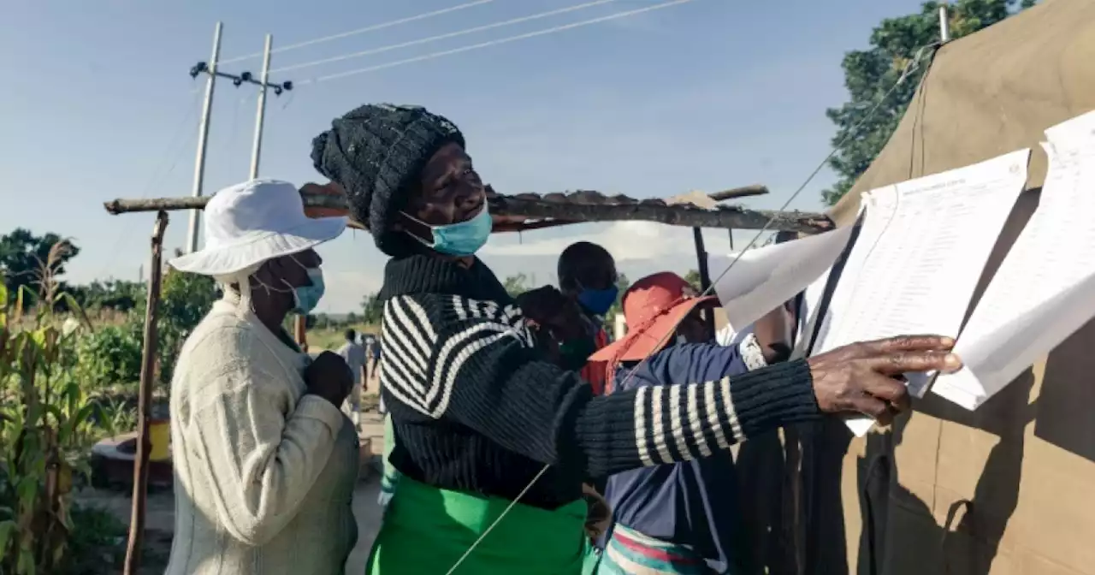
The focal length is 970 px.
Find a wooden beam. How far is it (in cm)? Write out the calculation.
Location: (559, 210)
Endpoints: (104, 205), (832, 227)
Size in the image = sqrt((832 - 104)^2 + (227 - 205)^2) = 728 px
True size ≈ 173.9 cm
Depth = focal length * true size / size in the image = 970 * 173.9 / 728 = 231.7 cm
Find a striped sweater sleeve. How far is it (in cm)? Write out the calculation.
Location: (559, 403)
Endpoints: (384, 357), (814, 417)
Size in the image = sqrt((814 - 384)^2 + (417 - 357)^2) = 434 px
True size ≈ 58.7 cm
Depth = focal length * true size / size in the image = 970 * 58.7 / 434 = 131.2 cm
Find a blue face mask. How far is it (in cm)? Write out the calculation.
Location: (458, 234)
Endpoints: (411, 237), (493, 227)
Size in the image = sqrt((493 - 411)^2 + (237 - 227)^2) = 83 px
True size ≈ 13.6 cm
Depth = focal length * true size / size in the image = 970 * 13.6 / 83 = 158.9 cm
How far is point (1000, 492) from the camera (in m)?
1.53
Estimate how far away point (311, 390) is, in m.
1.77
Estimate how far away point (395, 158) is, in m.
1.57
